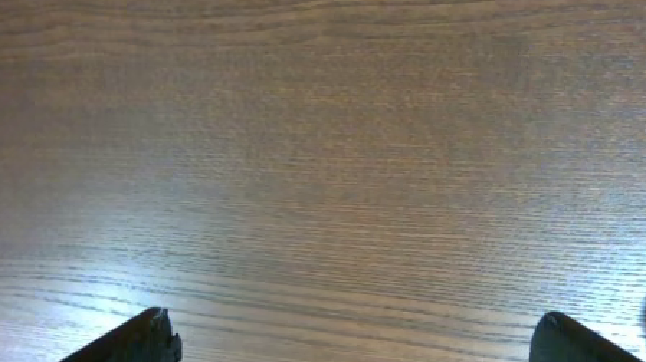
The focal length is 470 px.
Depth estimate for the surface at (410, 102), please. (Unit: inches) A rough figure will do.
9 inches
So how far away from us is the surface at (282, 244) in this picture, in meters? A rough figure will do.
0.26 meters
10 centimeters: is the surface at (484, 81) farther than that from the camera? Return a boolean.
true
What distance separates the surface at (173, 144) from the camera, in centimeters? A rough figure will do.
27 centimeters
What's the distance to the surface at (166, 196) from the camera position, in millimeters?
277 millimeters
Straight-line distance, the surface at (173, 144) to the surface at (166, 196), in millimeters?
32 millimeters
